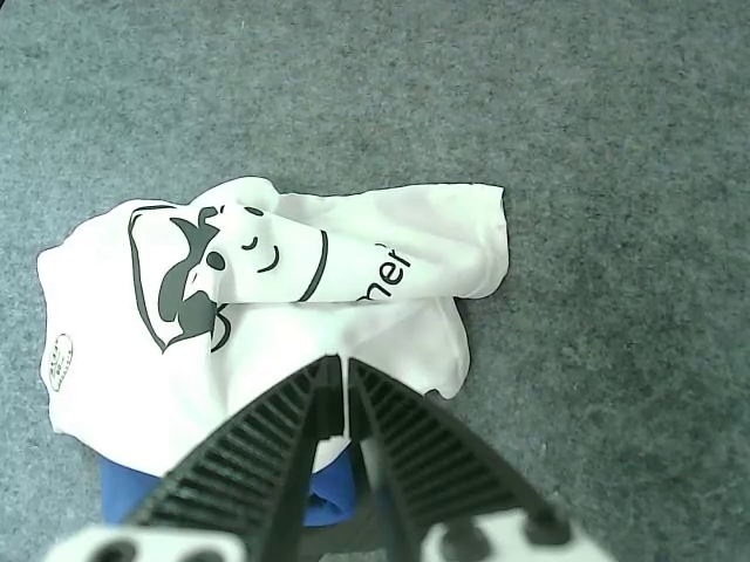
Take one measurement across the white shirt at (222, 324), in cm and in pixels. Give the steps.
Real span ≈ 26.2 cm
Opposite edges: (47, 389), (506, 219)
Apparent span = √((506 - 47)² + (389 - 219)²) = 489 px
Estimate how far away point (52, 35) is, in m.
0.389
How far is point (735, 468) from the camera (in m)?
0.281
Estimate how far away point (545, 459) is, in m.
0.289
